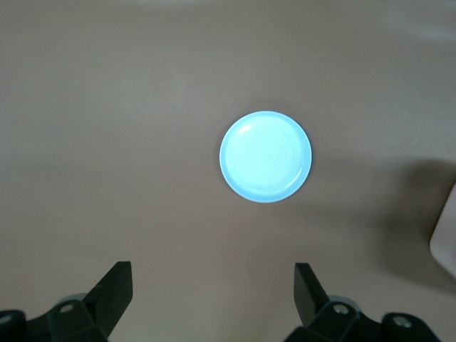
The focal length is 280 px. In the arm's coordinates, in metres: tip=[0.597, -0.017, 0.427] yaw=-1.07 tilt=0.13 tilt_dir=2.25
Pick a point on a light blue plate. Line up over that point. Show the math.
Light blue plate: at (265, 156)
Going straight down, the gripper lands at: (251, 180)
Error right in the picture ≈ 0.031 m
Error up in the picture ≈ 0.052 m
Picture right, in the arm's axes = (cos(yaw), sin(yaw)) = (cos(-1.07), sin(-1.07)) = (0.480, -0.877)
Picture up, in the arm's axes = (-sin(yaw), cos(yaw)) = (0.877, 0.480)
Move = error right * picture right + error up * picture up = 0.031 * (0.480, -0.877) + 0.052 * (0.877, 0.480) = (0.060, -0.002) m
Target = tip + move = (0.597, -0.017) + (0.060, -0.002) = (0.657, -0.019) m
Distance to move = sqrt(0.060^2 + (-0.002)^2) = 0.060 m
Lined up already (within 0.02 m)? 0.060 >= 0.02, so no
